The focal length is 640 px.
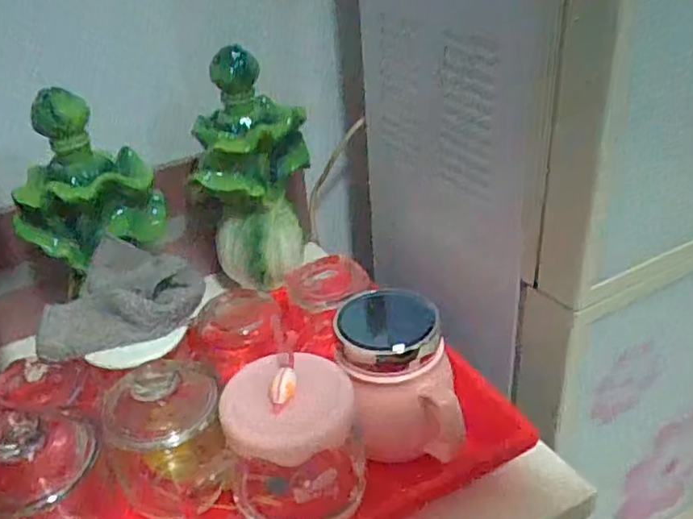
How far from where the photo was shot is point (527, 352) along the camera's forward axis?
583mm

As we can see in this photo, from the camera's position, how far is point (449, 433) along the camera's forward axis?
450mm

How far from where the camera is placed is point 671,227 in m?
0.564

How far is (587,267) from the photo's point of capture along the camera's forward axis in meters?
0.541

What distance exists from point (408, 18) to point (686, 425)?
23.16 inches

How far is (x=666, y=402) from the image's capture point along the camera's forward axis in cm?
72.8

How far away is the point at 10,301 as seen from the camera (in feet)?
2.048

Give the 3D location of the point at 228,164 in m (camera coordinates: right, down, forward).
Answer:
(-0.108, -0.087, 0.579)

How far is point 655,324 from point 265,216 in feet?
1.284

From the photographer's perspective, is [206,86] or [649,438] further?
[649,438]

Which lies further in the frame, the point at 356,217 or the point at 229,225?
the point at 356,217

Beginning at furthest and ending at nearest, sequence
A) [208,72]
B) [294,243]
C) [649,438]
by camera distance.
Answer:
1. [649,438]
2. [294,243]
3. [208,72]

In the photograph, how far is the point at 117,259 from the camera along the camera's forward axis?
520 mm

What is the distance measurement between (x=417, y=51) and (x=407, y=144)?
0.274 ft

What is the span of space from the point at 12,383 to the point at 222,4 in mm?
310

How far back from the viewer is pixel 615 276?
0.544 m

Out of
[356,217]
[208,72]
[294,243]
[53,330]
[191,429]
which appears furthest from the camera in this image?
[356,217]

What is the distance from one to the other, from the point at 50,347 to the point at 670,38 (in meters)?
0.496

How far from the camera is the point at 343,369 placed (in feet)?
1.425

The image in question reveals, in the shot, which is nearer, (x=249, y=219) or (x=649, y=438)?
(x=249, y=219)

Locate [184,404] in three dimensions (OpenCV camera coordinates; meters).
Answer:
(-0.108, 0.097, 0.420)

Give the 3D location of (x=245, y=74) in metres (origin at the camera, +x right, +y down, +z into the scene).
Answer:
(-0.090, -0.165, 0.563)

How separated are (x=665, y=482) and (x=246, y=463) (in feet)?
2.080
